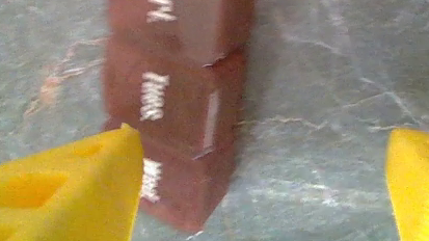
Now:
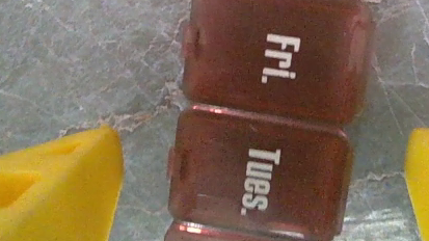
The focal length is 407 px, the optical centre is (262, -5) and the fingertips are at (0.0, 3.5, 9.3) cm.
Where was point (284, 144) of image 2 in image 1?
[170, 70]
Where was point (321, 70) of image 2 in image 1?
[194, 15]
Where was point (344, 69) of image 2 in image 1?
[211, 16]
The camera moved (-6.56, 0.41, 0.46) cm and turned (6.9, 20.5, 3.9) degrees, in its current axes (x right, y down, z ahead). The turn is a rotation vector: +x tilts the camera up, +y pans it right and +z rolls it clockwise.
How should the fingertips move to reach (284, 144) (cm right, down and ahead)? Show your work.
Match in image 1: (170, 70)
Lens distortion: small
Corrected for the turn = (170, 70) rotated by (-6.9, -20.5, -3.9) degrees = (-3, 153)
Disparity in x = -3 - 284 = -287 px
Pixels from centre = -3 - 262 = -265 px
Depth = (focal length · move right - pixels from centre · move ahead) / disparity = (407 · (-6.56) - (-265) · 0.46) / (-287) = (-2669.92 - (-121.9)) / (-287) = -2548.02 / (-287) = 8.9 cm
Right of the camera = (x - centre x) · depth / focal length = (284 - 262) · 8.9 / 407 = 0.5 cm
Down from the camera = (y - centre y) · depth / focal length = (144 - (-5)) · 8.9 / 407 = 3.3 cm
Offset = (right, down, depth) - fingertips = (0.5, 3.3, 8.9) - (0.0, 3.5, 9.3) = (0.5, -0.2, -0.4) cm
Between the fingers? yes
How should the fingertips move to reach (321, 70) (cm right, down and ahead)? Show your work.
Match in image 1: (194, 15)
Lens distortion: small
Corrected for the turn = (194, 15) rotated by (-6.9, -20.5, -3.9) degrees = (28, 82)
Disparity in x = 28 - 321 = -293 px
Pixels from centre = 28 - 262 = -234 px
Depth = (focal length · move right - pixels from centre · move ahead) / disparity = (407 · (-6.56) - (-234) · 0.46) / (-293) = (-2669.92 - (-107.64)) / (-293) = -2562.28 / (-293) = 8.7 cm
Right of the camera = (x - centre x) · depth / focal length = (321 - 262) · 8.7 / 407 = 1.3 cm
Down from the camera = (y - centre y) · depth / focal length = (70 - (-5)) · 8.7 / 407 = 1.6 cm
Offset = (right, down, depth) - fingertips = (1.3, 1.6, 8.7) - (0.0, 3.5, 9.3) = (1.3, -1.9, -0.6) cm
Between the fingers? no
